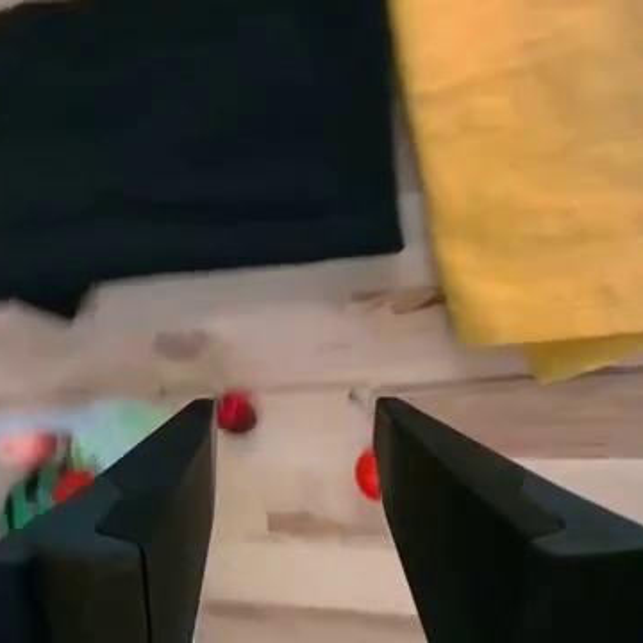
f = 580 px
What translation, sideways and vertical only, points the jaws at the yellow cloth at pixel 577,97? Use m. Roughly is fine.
right 0.12 and up 0.06
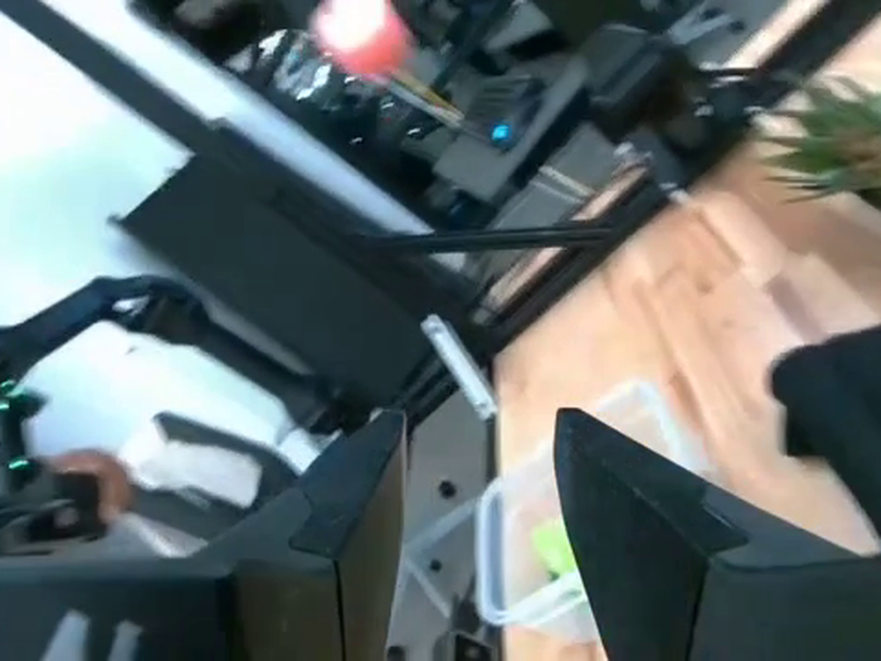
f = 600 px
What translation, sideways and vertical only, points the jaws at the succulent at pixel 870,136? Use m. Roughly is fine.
right 0.25 and up 0.04
